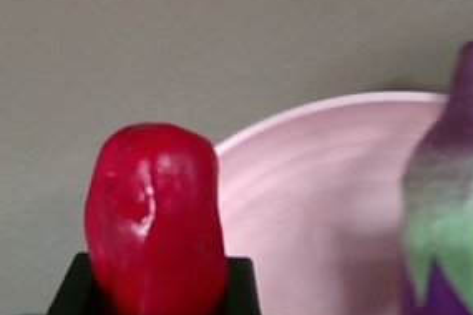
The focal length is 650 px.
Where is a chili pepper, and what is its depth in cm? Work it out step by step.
Position in the image: (151, 218)
Opposite edges: (102, 294), (222, 298)
Apparent size = sqrt((222 - 102)**2 + (298 - 294)**2) = 120 px
Real size ~ 2.5 cm
Depth = focal length * real size / apparent size = 650 * 2.5 / 120 = 13.5 cm
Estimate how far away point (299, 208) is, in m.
0.22
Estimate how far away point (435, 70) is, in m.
0.22
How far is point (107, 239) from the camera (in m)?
0.13
